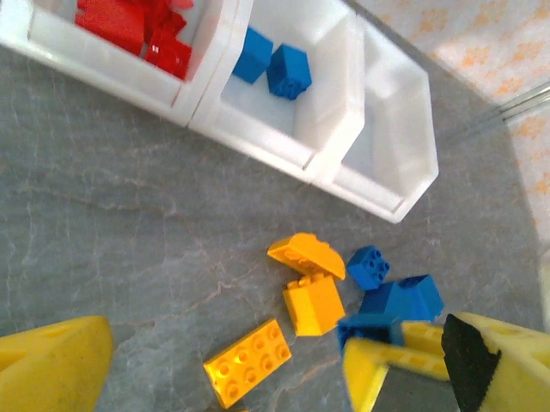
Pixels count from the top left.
Does the direction the gripper faces take it within 5.1 centimeters of the orange block?
a: Yes b: No

b

Does the direction the gripper faces take it within 5 centimeters of the curved orange lego at (308,253)?
a: Yes b: No

b

Is the gripper going to be short of the orange block even after moving 17 centimeters in the direction it points?
a: Yes b: No

b

Could you tell me the side and height adjustment to line the gripper up with the flat orange lego at (247,360)?
a: 1.9 centimeters to the left, 13.2 centimeters up b: 1.9 centimeters to the left, 13.2 centimeters down

b

